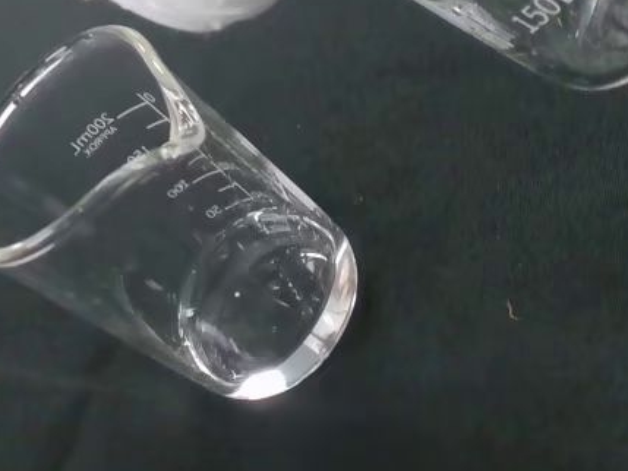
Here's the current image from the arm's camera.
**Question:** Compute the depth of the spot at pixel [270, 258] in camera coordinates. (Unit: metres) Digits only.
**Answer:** 0.25

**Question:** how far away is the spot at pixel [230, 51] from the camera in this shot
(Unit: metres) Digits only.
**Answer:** 0.37

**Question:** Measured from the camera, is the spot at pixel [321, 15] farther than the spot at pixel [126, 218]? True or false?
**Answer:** True.

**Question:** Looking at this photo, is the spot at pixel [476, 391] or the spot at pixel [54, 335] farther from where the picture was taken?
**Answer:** spot at pixel [54, 335]

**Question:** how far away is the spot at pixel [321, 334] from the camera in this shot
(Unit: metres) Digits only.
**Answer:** 0.26

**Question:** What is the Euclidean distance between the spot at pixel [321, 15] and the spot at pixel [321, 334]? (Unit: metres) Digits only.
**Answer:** 0.15

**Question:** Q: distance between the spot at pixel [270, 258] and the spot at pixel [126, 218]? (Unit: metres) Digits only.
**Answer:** 0.05

